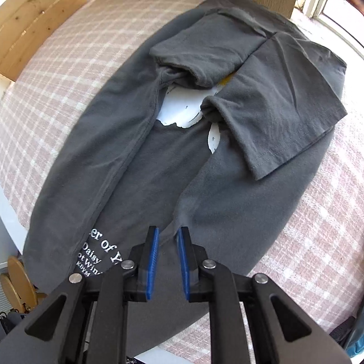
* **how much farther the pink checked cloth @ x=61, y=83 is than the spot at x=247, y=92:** 2.7 in
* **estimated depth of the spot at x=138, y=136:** 7.5 in
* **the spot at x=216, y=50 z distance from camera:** 7.0 in
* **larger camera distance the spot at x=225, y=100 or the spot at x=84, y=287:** The spot at x=225, y=100
